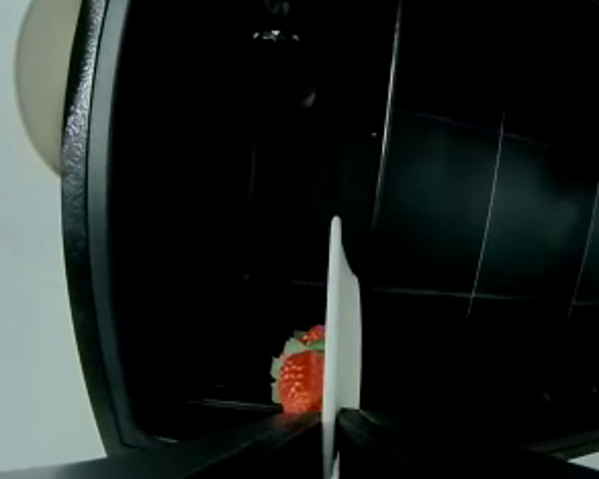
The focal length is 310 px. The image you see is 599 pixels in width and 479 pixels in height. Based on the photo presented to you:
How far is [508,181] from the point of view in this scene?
0.405 meters

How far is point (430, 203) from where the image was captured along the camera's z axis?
42.8 cm

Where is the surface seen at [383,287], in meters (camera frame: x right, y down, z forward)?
(0.130, 0.075, 0.463)

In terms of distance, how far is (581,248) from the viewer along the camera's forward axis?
16.00 inches

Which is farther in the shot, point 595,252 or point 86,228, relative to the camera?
point 595,252

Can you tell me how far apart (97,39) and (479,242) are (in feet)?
1.629

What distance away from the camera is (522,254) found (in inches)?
16.70

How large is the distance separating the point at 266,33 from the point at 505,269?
47.0cm

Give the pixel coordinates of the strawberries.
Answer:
(303, 373)

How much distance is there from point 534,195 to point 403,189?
0.219 metres

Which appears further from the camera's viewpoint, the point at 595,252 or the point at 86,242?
the point at 595,252

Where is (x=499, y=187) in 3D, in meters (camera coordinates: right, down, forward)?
(0.302, -0.085, 0.409)

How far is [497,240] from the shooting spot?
0.425 m

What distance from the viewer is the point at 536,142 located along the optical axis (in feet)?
1.268

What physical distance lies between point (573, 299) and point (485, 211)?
0.847ft

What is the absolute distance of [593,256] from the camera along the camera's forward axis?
40.5 centimetres

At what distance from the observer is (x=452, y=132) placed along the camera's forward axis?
0.403m

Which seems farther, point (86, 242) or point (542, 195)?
point (542, 195)
